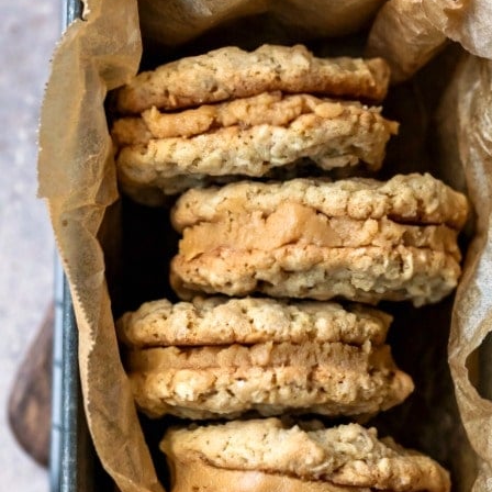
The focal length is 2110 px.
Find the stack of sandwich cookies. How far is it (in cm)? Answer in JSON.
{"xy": [260, 449], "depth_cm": 52.5}
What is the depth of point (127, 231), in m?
0.577
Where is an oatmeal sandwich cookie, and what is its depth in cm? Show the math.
Position in the image: (321, 241)
Edge pixels: (181, 241), (456, 237)
Apparent size = √((456 - 181)² + (241 - 237)²) = 275 px
Actual size ≈ 6.9 cm
Depth = focal length × actual size / apparent size = 2110 × 6.9 / 275 = 52.9 cm
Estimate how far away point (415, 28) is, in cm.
55.5
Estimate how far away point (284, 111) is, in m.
0.526
